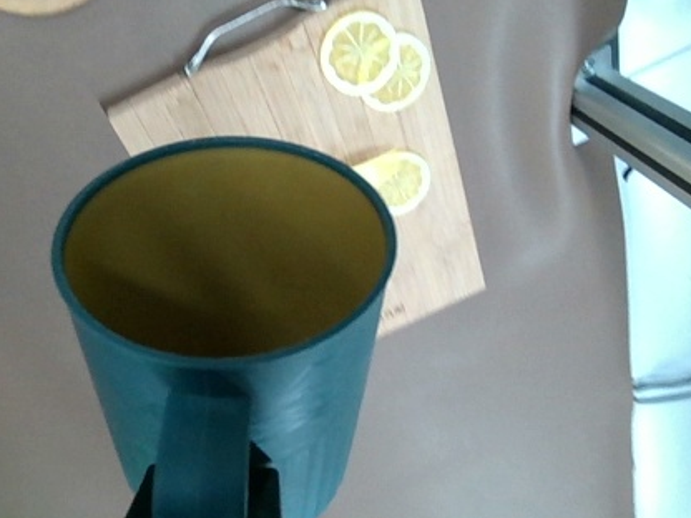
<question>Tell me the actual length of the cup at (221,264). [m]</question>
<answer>approx. 0.112 metres</answer>
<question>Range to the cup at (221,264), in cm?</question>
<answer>approx. 20.7 centimetres</answer>
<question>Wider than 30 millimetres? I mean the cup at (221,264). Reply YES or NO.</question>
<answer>YES</answer>
